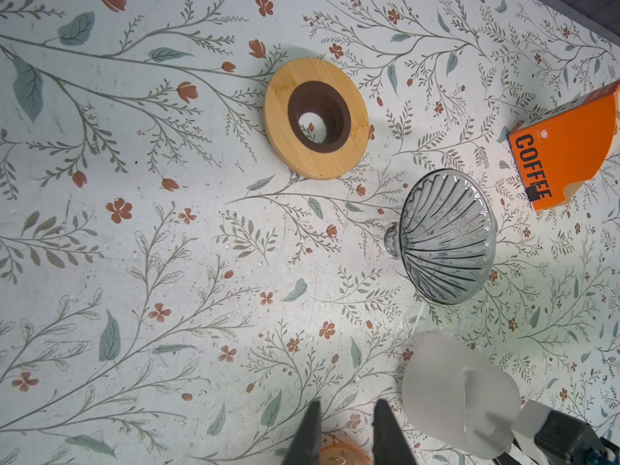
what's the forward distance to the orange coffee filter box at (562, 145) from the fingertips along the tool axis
around 30.7 cm
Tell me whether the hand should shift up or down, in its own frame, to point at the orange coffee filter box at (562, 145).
up
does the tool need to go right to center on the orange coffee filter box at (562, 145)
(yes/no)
yes
